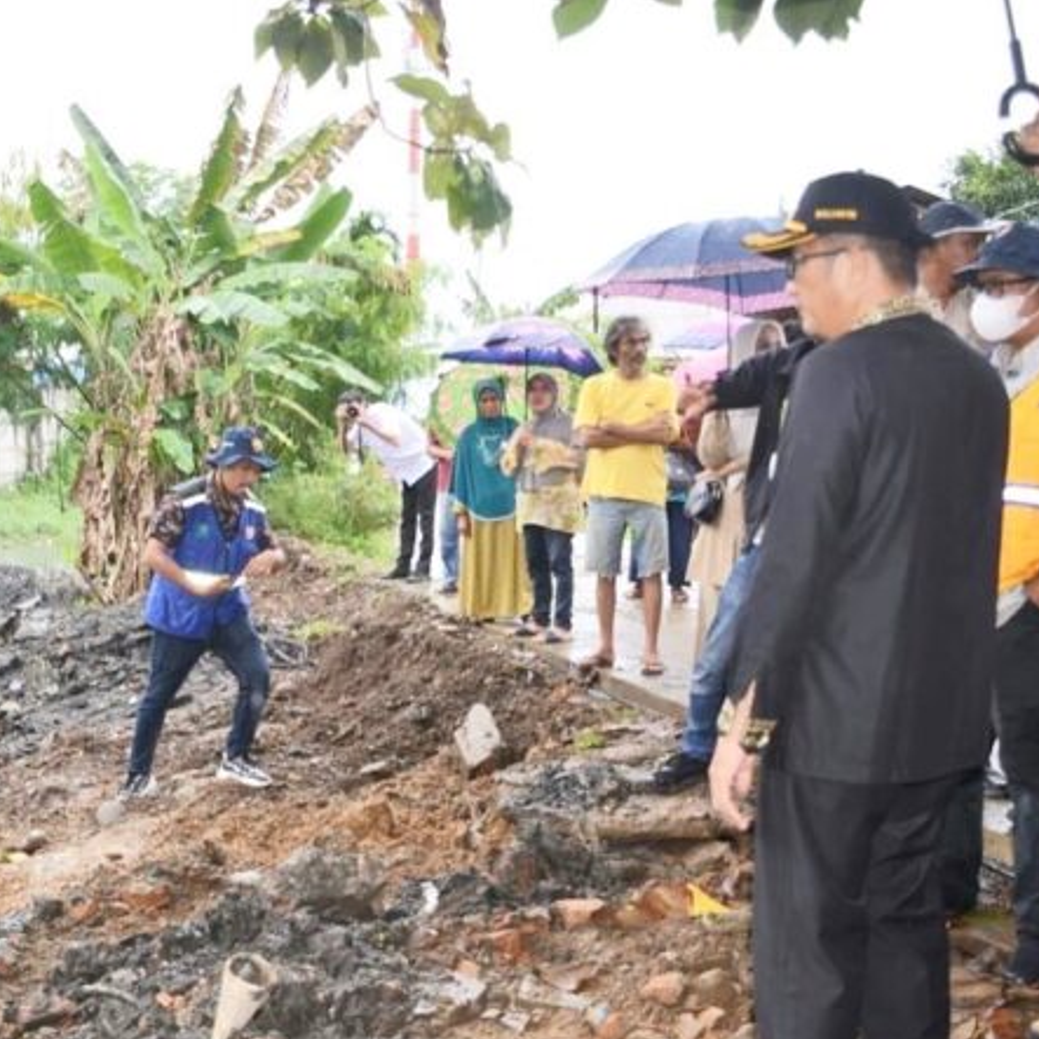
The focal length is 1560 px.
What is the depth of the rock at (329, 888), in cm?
497.7
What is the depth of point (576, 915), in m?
4.770
